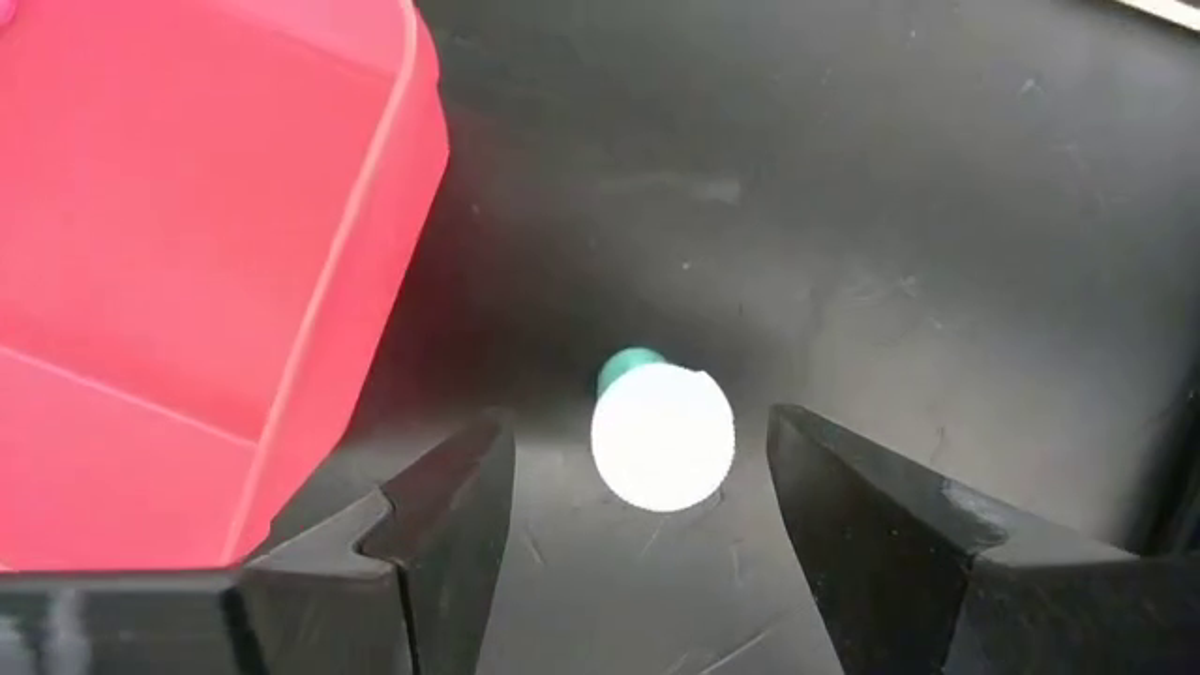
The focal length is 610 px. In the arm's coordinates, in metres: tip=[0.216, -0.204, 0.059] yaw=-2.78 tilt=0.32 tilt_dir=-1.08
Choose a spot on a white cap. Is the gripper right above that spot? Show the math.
White cap: at (660, 435)
Going straight down, the gripper lands at: (654, 430)
Offset right in the picture ≈ 0.002 m
Offset up in the picture ≈ -0.002 m
Picture right, in the arm's axes = (cos(yaw), sin(yaw)) = (cos(-2.78), sin(-2.78)) = (-0.935, -0.354)
Picture up, in the arm's axes = (-sin(yaw), cos(yaw)) = (0.354, -0.935)
Move = offset right × picture right + offset up × picture up = 0.002 × (-0.935, -0.354) + (-0.002) × (0.354, -0.935) = (-0.003, 0.001) m
New position = tip + move = (0.216, -0.204) + (-0.003, 0.001) = (0.213, -0.203) m
Distance to move = √((-0.003)² + 0.001²) = 0.003 m
Lined up (within 0.02 m)? 0.003 < 0.02, so yes
